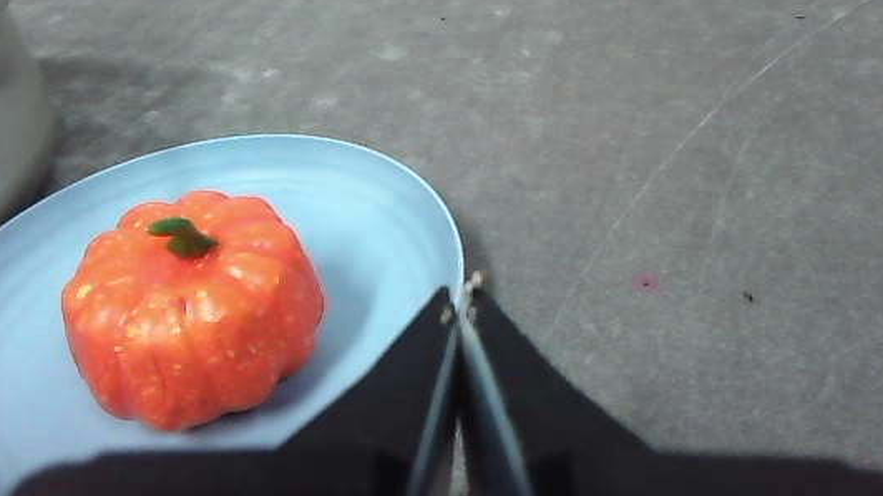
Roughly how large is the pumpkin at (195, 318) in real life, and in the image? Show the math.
Real span ≈ 7.5 cm
Endpoints: (157, 203), (227, 413)
Apparent span = √((227 − 157)² + (413 − 203)²) = 221 px
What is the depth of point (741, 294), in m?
0.283
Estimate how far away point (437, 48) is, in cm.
46.9
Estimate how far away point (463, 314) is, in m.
0.117
